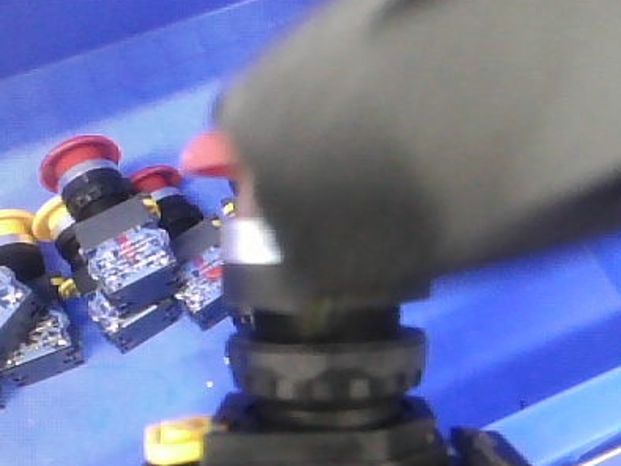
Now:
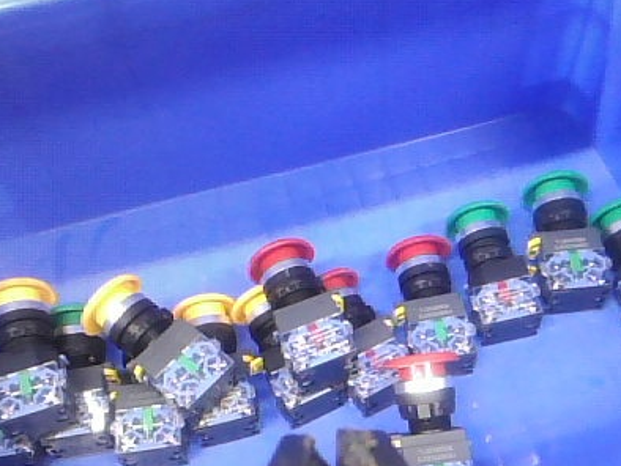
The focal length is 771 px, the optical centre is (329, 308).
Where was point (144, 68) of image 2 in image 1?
out of view
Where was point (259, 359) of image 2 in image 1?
[70, 281]
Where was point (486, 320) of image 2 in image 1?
hidden
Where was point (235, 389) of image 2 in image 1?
[44, 319]
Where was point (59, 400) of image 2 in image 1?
out of view
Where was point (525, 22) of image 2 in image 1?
out of view
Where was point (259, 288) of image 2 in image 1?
[58, 198]
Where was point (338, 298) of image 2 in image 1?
[150, 202]
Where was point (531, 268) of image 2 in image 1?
hidden
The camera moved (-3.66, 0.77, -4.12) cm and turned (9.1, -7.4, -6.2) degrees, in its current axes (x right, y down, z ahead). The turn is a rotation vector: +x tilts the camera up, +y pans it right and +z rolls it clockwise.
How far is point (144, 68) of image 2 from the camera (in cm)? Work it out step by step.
Same point in image 1: out of view, so can't triangulate
Depth ≈ 40.9 cm
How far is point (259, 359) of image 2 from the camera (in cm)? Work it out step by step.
Same point in image 1: (70, 281)
Lens distortion: small
With the camera's turn undone = (70, 281) rotated by (-9.1, 7.4, 6.2) degrees = (174, 381)
Parallax in x = 174 − 259 = -85 px
Pixels from centre = 174 − 329 = -155 px
Depth = (focal length × move right − pixels from centre × move ahead) / parallax = (771 × (-3.66) − (-155) × (-4.12)) / (-85) = (-2821.86 − 638.6) / (-85) = -3460.46 / (-85) = 40.7 cm
